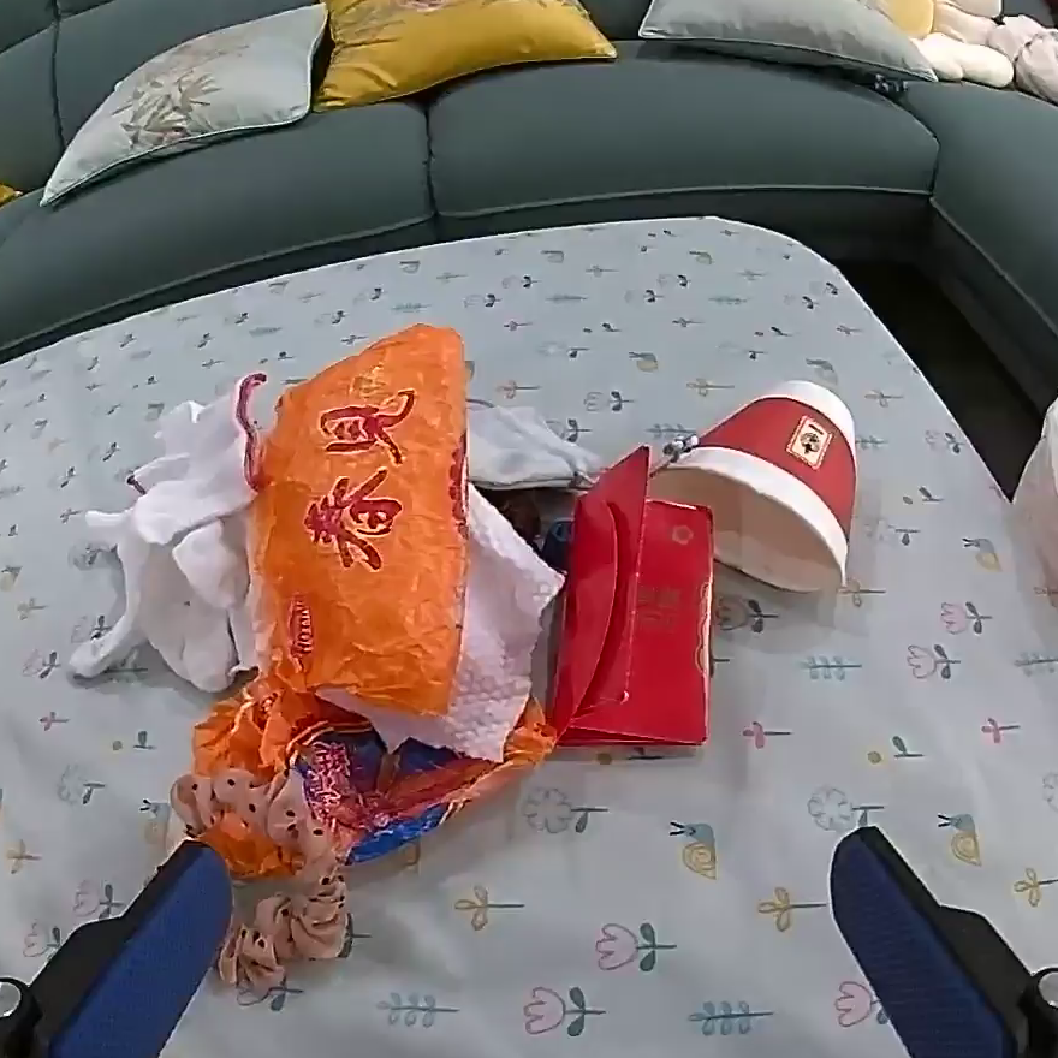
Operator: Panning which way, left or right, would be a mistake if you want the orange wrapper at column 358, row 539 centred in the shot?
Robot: Right.
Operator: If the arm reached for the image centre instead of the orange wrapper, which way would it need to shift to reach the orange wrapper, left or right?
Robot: Left.
